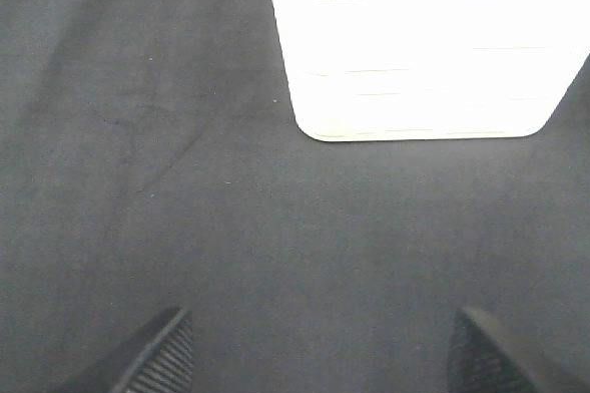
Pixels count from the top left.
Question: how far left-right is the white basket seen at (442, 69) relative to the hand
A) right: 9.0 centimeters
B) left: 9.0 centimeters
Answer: A

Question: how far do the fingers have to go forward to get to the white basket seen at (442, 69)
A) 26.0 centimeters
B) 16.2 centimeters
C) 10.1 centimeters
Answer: A

